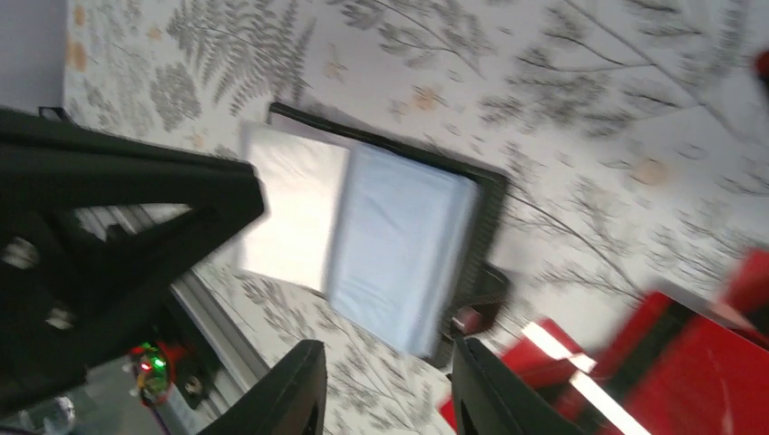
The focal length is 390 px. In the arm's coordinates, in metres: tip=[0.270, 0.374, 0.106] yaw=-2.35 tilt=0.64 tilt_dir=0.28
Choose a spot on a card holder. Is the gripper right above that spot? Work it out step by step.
Card holder: pixel (481, 285)
Where the gripper would land: (514, 268)
Offset right in the image ≈ -0.014 m
Offset up in the image ≈ -0.010 m
Image right, in the arm's axes = (cos(yaw), sin(yaw)) = (cos(-2.35), sin(-2.35)) = (-0.703, -0.711)
Image up, in the arm's axes = (-sin(yaw), cos(yaw)) = (0.711, -0.703)
Move = offset right * image right + offset up * image up = -0.014 * (-0.703, -0.711) + (-0.010) * (0.711, -0.703) = (0.003, 0.017) m
Goal = tip + move = (0.270, 0.374) + (0.003, 0.017) = (0.273, 0.391) m
Length of the move = sqrt(0.003^2 + 0.017^2) = 0.017 m
Lined up (within 0.02 m)? 0.017 < 0.02, so yes
